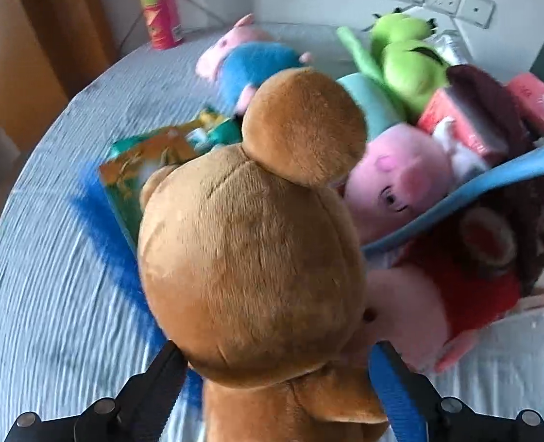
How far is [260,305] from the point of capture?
87 mm

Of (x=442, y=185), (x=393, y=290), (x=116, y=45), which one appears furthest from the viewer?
(x=116, y=45)

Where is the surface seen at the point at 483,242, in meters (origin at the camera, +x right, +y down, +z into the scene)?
(0.147, 0.010, 0.171)

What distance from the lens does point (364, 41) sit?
0.520m

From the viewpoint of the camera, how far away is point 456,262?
0.177 m

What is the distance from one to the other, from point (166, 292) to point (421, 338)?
0.486ft

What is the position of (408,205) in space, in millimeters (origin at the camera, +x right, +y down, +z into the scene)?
(107, -15, 219)

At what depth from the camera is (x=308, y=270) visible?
3.49 inches

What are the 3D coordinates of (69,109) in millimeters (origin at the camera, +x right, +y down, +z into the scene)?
(-371, -221, 434)

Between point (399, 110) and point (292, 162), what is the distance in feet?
0.825

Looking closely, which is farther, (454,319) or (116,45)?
(116,45)

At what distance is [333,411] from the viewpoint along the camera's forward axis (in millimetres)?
94

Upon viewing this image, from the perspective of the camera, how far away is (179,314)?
0.312ft

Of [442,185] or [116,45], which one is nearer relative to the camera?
[442,185]

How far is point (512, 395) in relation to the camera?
191mm

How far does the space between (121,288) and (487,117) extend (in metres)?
0.374

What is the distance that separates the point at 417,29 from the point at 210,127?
287mm

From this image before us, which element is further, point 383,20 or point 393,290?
point 383,20

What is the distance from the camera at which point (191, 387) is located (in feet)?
0.638

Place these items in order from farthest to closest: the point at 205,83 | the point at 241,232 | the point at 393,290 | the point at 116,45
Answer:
1. the point at 116,45
2. the point at 205,83
3. the point at 393,290
4. the point at 241,232

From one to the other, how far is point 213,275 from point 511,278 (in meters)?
0.218

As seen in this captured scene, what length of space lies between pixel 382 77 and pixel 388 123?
0.245 feet

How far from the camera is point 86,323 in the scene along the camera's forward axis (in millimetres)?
244
